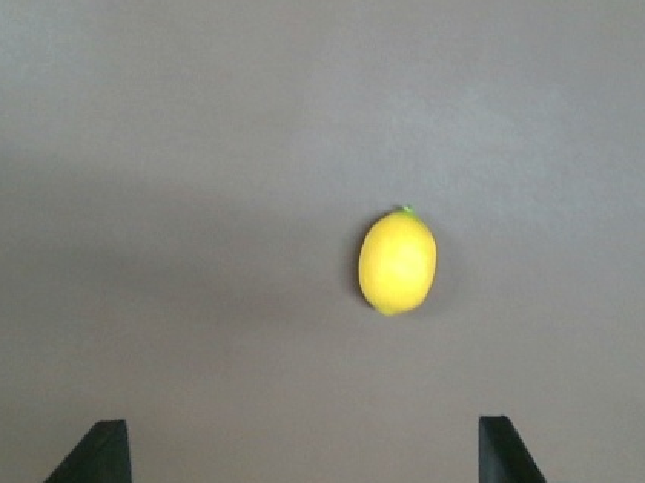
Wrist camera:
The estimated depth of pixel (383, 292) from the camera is 47.1 centimetres.
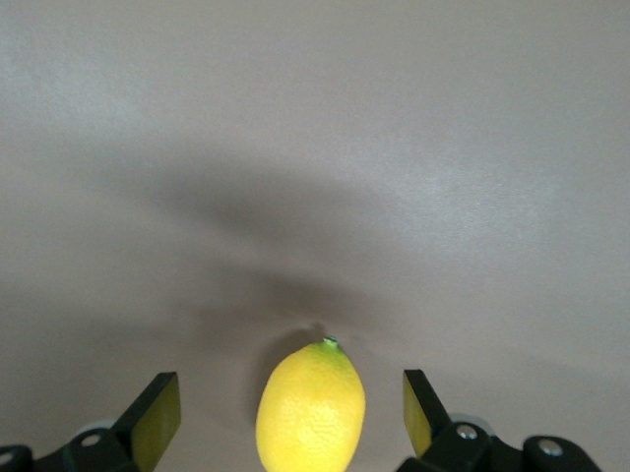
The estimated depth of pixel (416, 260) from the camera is 24.3 centimetres.
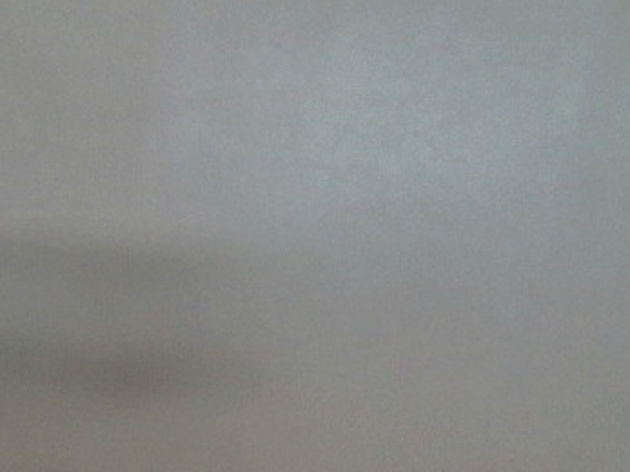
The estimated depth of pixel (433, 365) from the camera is 58.5 centimetres.
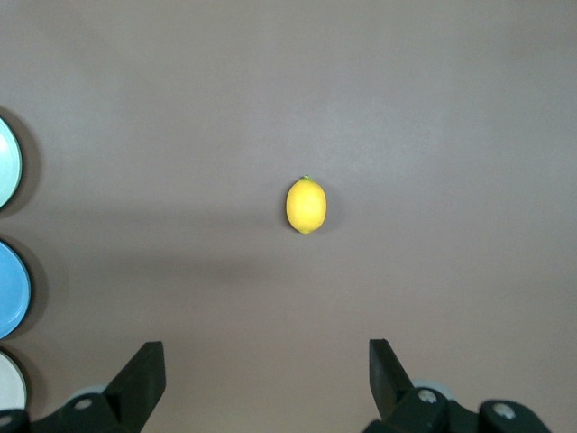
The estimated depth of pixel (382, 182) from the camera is 58.9 centimetres.
